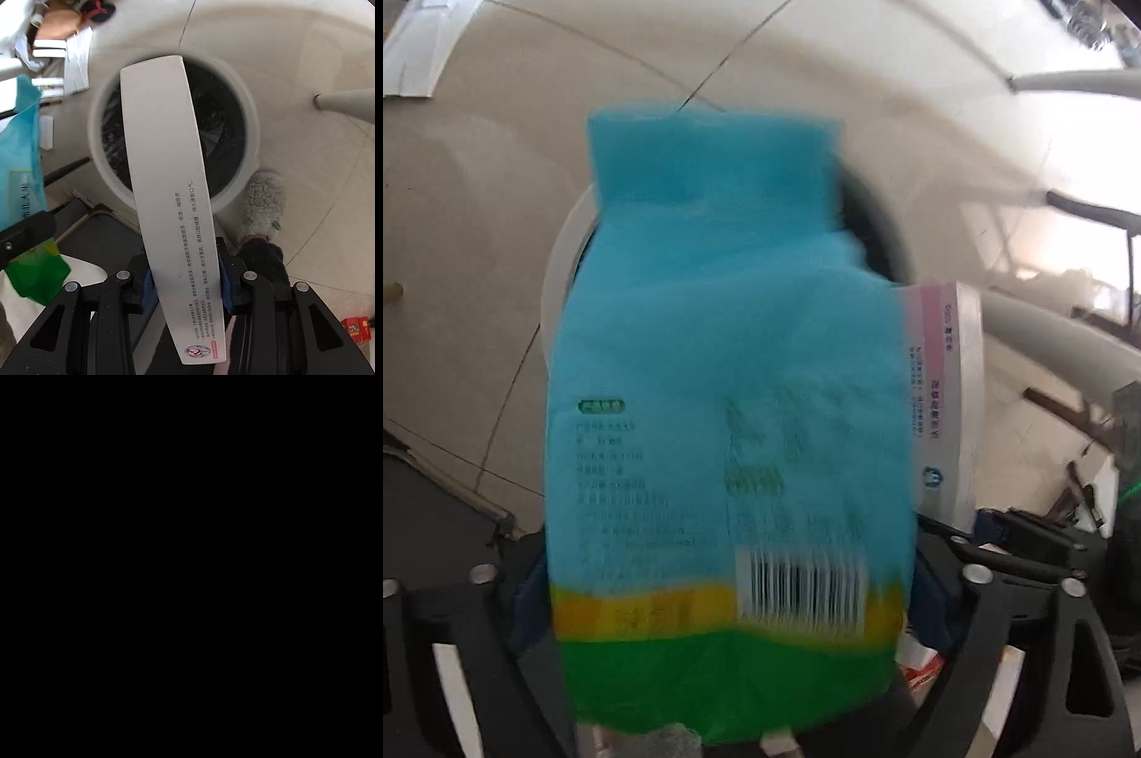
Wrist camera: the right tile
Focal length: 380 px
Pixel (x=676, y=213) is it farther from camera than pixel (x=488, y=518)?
no
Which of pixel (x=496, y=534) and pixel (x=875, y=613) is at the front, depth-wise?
Pixel (x=875, y=613) is closer.
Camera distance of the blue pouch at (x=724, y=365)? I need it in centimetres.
Approximately 7.8 cm.
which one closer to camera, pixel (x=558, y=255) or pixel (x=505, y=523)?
Should be pixel (x=558, y=255).
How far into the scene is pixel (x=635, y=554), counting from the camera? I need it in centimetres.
Its depth is about 6.6 cm.
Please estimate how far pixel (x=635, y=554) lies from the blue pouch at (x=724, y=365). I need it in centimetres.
Roughly 4.2 cm in a straight line.
